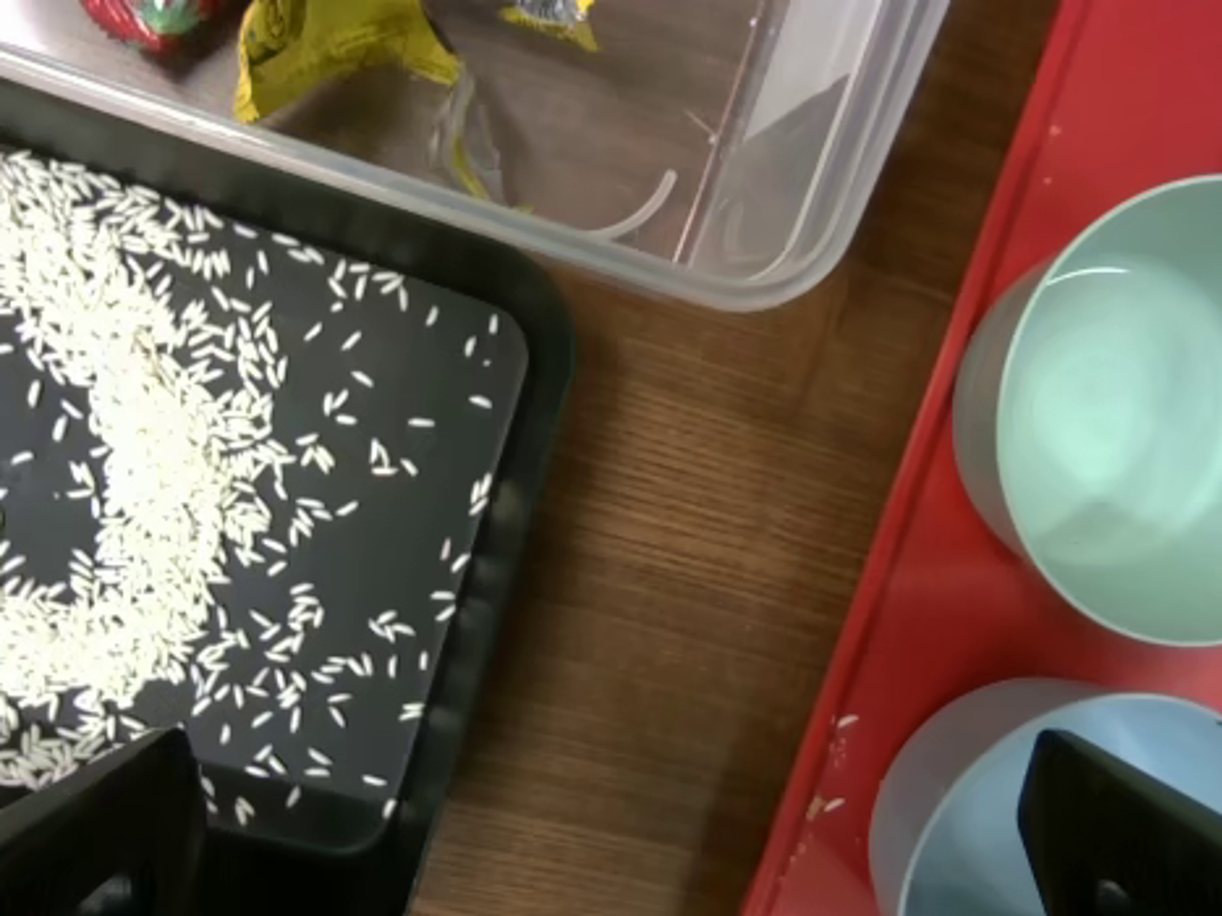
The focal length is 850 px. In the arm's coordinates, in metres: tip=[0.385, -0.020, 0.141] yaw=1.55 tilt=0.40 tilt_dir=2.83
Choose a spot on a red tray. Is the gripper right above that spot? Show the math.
Red tray: at (1189, 87)
Where the gripper would land: (553, 551)
Error right in the image ≈ 0.189 m
Error up in the image ≈ 0.138 m
Image right, in the arm's axes = (cos(yaw), sin(yaw)) = (cos(1.55), sin(1.55)) = (0.021, 1.000)
Image up, in the arm's axes = (-sin(yaw), cos(yaw)) = (-1.000, 0.021)
Move = error right × image right + error up × image up = 0.189 × (0.021, 1.000) + 0.138 × (-1.000, 0.021) = (-0.134, 0.192) m
New position = tip + move = (0.385, -0.020) + (-0.134, 0.192) = (0.251, 0.172) m
Distance to move = √((-0.134)² + 0.192²) = 0.234 m
Lined up (within 0.02 m)? 0.234 ≥ 0.02, so no
